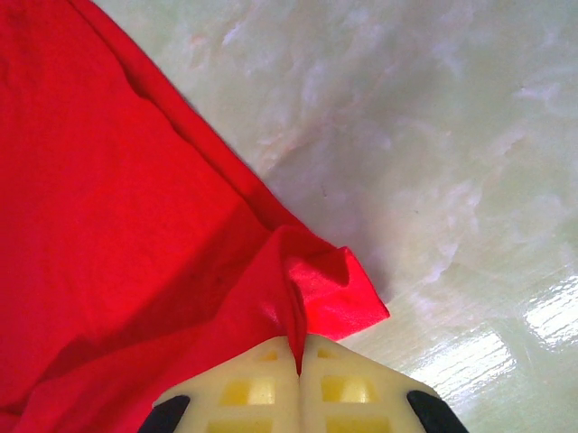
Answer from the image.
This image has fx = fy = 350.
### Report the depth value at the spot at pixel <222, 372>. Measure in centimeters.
7.2 cm, roughly.

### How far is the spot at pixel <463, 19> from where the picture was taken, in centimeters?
Depth: 14.6 cm.

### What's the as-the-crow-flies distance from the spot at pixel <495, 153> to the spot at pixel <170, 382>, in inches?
Approximately 8.8 in.

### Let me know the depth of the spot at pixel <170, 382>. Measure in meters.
Maybe 0.223 m.

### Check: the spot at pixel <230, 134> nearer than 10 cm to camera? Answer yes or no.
No.

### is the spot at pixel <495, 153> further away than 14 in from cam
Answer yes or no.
No.

